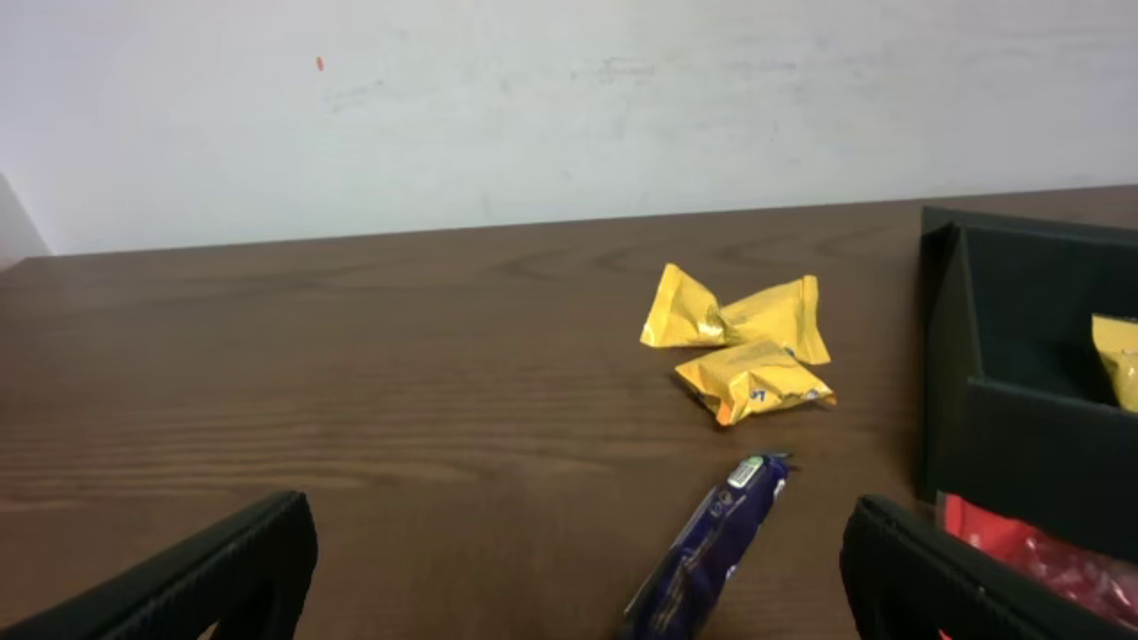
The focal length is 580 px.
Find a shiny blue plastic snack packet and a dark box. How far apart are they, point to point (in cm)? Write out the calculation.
Shiny blue plastic snack packet: pixel (678, 596), depth ≈ 21.6 cm
Dark box: pixel (1028, 443), depth ≈ 23.9 cm
Offset in the image plane ≈ 16.0 cm
Depth offset = 23.9 - 21.6 = 2.3 cm
Distance = sqrt(offset in the image plane^2 + depth offset^2) = sqrt(16.0^2 + 2.3^2) = 16.2 cm
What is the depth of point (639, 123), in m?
0.564
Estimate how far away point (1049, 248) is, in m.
0.360
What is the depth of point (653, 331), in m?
0.411
